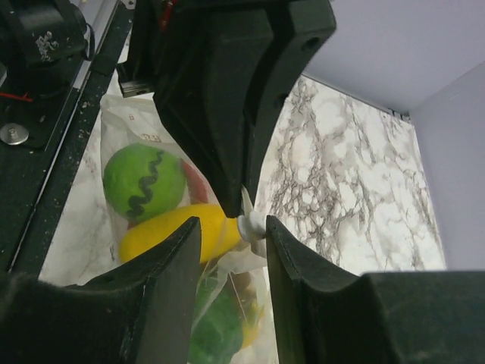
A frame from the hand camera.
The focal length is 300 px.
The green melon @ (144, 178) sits 6.0 in from the gripper's fingertips.
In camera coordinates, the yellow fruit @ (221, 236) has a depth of 11.1 in.
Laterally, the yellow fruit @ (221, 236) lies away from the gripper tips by 0.6 in to the left.
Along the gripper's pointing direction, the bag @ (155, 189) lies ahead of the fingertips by 3.7 in.
